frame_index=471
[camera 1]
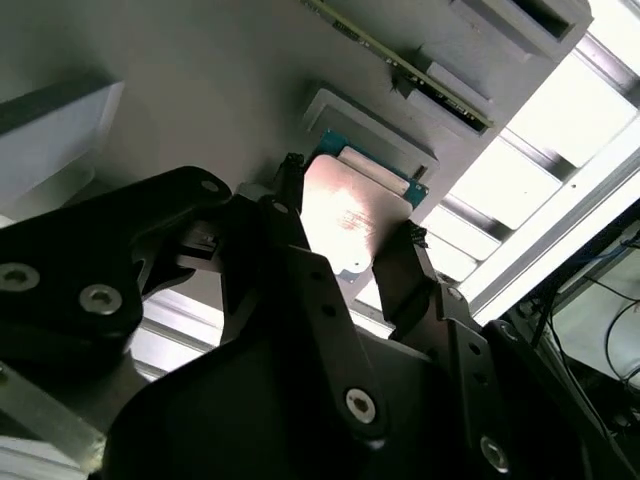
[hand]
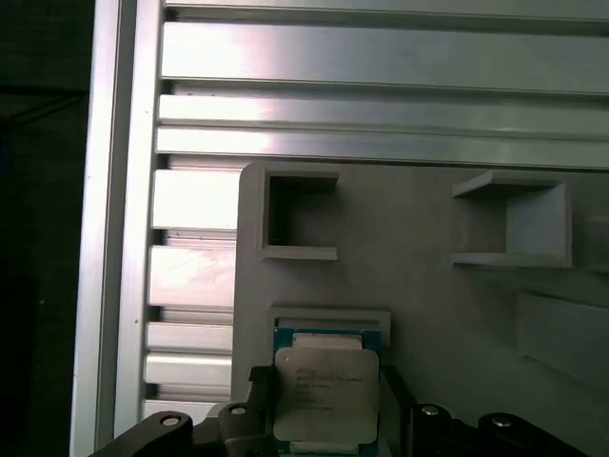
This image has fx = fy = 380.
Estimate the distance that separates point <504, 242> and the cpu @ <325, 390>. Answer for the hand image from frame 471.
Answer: roughly 0.115 m
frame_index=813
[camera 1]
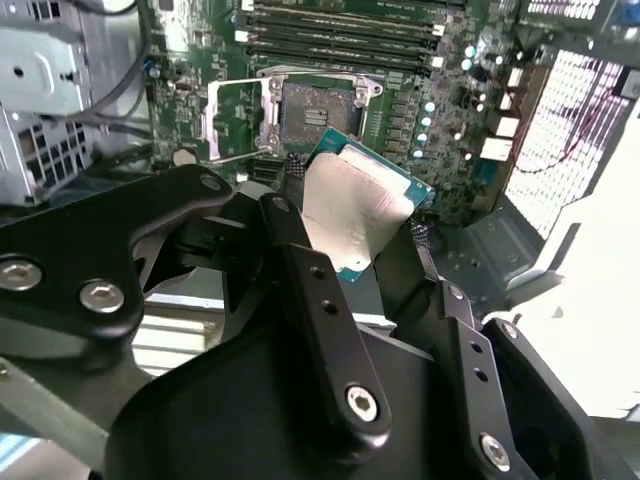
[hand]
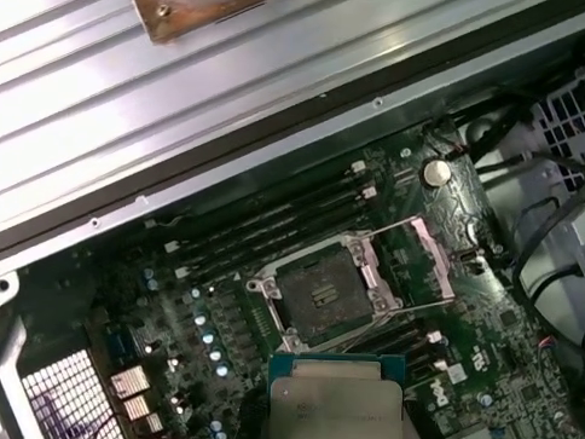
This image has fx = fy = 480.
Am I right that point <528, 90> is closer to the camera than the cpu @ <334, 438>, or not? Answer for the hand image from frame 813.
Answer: no
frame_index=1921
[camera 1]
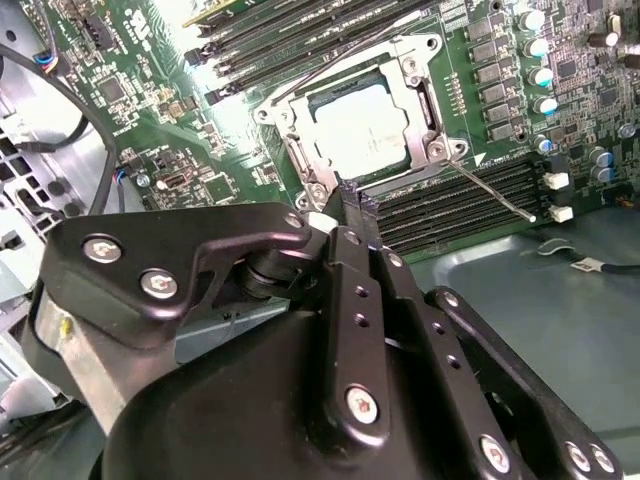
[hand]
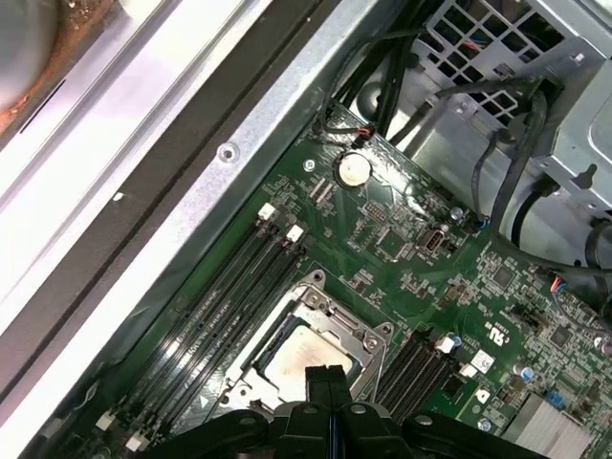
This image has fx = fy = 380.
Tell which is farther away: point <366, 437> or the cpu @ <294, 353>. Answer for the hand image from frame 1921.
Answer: The cpu @ <294, 353> is more distant.
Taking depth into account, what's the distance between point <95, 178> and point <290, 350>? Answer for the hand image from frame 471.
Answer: Estimated: 0.137 m.
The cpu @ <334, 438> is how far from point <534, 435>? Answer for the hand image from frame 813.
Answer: roughly 0.281 m
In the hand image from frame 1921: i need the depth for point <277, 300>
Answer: About 0.233 m from the camera.
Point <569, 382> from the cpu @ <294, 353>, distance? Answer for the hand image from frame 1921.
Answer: Looks like 0.191 m.
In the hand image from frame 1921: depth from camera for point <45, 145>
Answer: The camera is 0.241 m from point <45, 145>.
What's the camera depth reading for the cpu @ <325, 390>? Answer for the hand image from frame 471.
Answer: Around 0.151 m.
